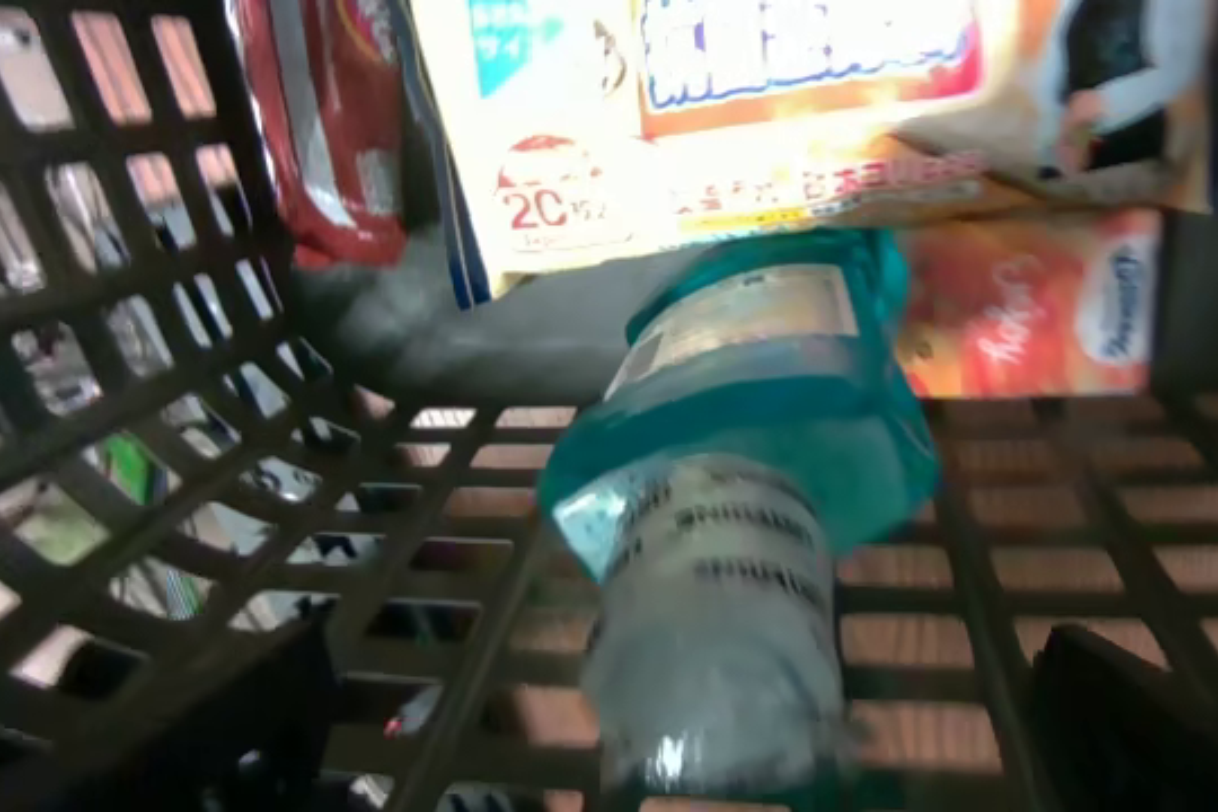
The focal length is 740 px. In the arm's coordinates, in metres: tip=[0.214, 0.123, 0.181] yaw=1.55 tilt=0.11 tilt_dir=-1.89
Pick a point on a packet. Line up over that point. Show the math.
Packet: pixel (668, 122)
Spot straight below the gripper: (669, 665)
Error right in the image: about -0.016 m
Error up in the image: about 0.060 m
Image right, in the arm's axes = (cos(yaw), sin(yaw)) = (cos(1.55), sin(1.55)) = (0.021, 1.000)
Image up, in the arm's axes = (-sin(yaw), cos(yaw)) = (-1.000, 0.021)
Move = error right * image right + error up * image up = -0.016 * (0.021, 1.000) + 0.060 * (-1.000, 0.021) = (-0.060, -0.015) m
Target = tip + move = (0.214, 0.123) + (-0.060, -0.015) = (0.154, 0.108) m
Length of the move = sqrt((-0.060)^2 + (-0.015)^2) = 0.062 m
Lined up before moving (within 0.02 m)? 0.062 >= 0.02, so no
